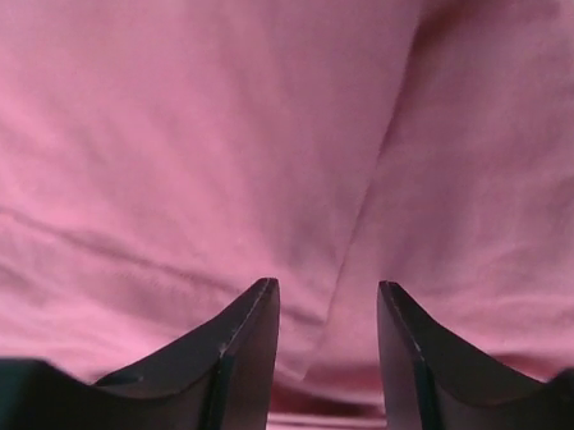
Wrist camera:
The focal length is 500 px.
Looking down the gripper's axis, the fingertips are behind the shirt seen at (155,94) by 4 centimetres.
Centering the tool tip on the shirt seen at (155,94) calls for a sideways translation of 5 centimetres to the left.
